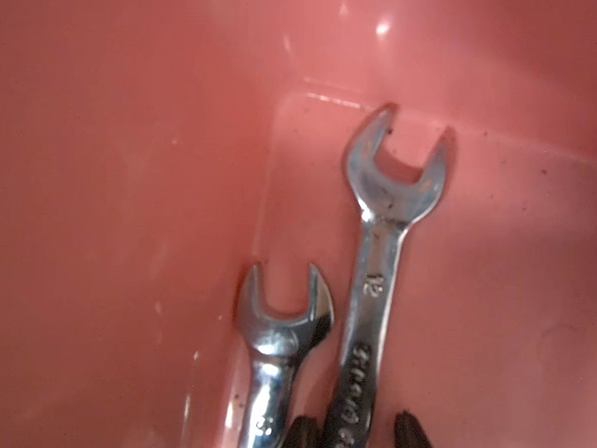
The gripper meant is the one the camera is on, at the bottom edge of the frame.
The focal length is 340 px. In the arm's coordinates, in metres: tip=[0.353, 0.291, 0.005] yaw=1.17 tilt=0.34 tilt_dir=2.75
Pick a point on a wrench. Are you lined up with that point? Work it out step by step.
Wrench: at (378, 235)
Where the gripper would land: (347, 436)
Offset right in the image ≈ 0.008 m
Offset up in the image ≈ 0.053 m
Image right, in the arm's axes = (cos(yaw), sin(yaw)) = (cos(1.17), sin(1.17)) = (0.390, 0.921)
Image up, in the arm's axes = (-sin(yaw), cos(yaw)) = (-0.921, 0.390)
Move = offset right × image right + offset up × image up = 0.008 × (0.390, 0.921) + 0.053 × (-0.921, 0.390) = (-0.046, 0.028) m
Target = tip + move = (0.353, 0.291) + (-0.046, 0.028) = (0.307, 0.319) m
Length of the move = √((-0.046)² + 0.028²) = 0.054 m
Lined up (within 0.02 m)? 0.054 ≥ 0.02, so no
